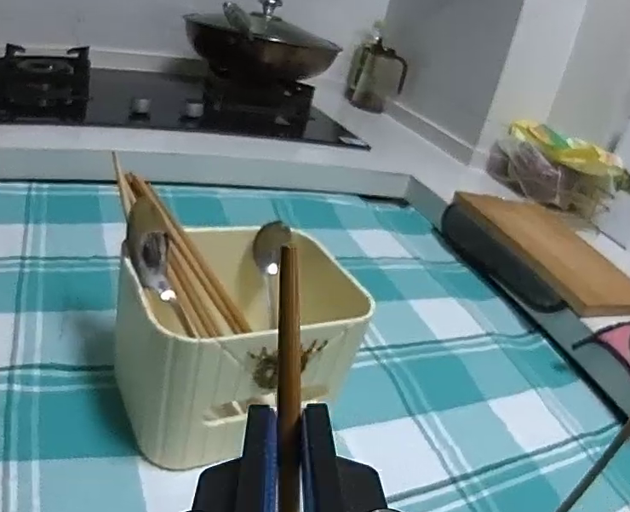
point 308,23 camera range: 1.27 m
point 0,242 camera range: 0.51 m
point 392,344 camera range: 0.55 m
